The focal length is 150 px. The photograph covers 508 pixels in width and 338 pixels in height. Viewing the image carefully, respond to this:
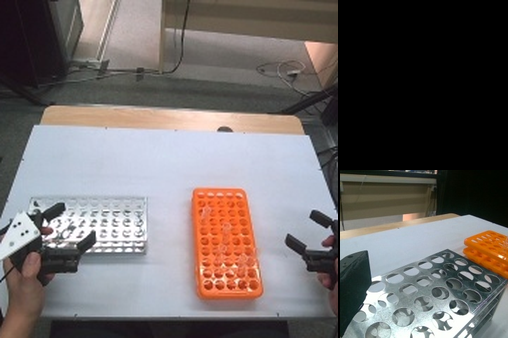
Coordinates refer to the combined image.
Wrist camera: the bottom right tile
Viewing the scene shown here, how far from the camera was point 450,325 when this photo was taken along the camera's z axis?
128mm

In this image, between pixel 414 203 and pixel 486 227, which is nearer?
pixel 486 227

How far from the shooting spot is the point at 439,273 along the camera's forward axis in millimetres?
187

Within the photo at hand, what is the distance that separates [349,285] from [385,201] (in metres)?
1.73

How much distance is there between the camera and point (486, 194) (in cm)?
129.0

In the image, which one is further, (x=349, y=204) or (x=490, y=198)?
(x=349, y=204)

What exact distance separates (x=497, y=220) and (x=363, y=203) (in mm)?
1270

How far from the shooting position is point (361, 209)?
1.54m

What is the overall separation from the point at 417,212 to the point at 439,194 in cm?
47.0

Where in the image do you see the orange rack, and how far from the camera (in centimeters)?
[492, 250], 31.7 centimeters

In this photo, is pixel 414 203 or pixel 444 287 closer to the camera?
pixel 444 287

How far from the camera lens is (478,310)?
145mm

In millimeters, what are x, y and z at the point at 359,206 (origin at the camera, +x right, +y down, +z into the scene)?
(-643, -470, 1516)

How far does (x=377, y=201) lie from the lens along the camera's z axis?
5.256 feet

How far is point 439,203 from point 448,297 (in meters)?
1.57

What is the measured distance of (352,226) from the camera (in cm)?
220.9

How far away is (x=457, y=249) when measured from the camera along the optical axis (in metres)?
0.41

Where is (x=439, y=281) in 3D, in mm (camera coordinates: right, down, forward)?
(18, 32, 175)
